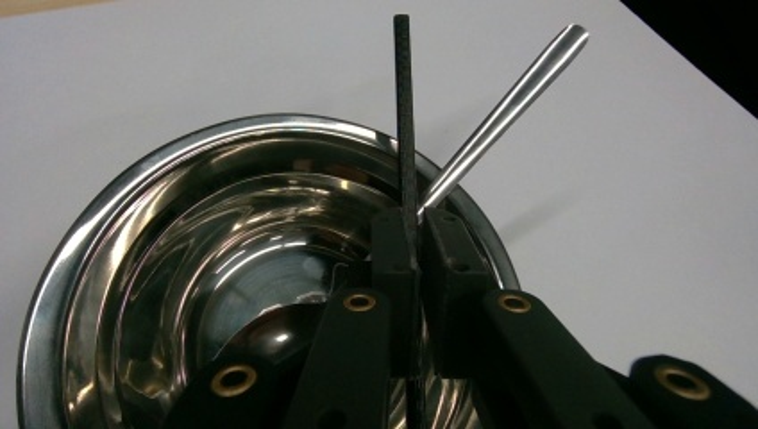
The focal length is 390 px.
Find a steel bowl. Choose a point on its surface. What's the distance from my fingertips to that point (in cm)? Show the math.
Where the fingertips would meet: pixel (414, 236), depth: about 11.2 cm
Steel bowl: pixel (210, 242), depth: about 13.9 cm
Ahead = object depth - fingertip depth = 13.9 - 11.2 = 2.7 cm
Right of the fingertips: about -7.1 cm
Down from the fingertips: about 0.4 cm
Total distance = sqrt(ahead^2 + right^2 + down^2) = sqrt(2.7^2 + (-7.1)^2 + 0.4^2) = 7.6 cm
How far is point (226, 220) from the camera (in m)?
0.14
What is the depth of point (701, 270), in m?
0.23
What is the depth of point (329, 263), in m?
0.16
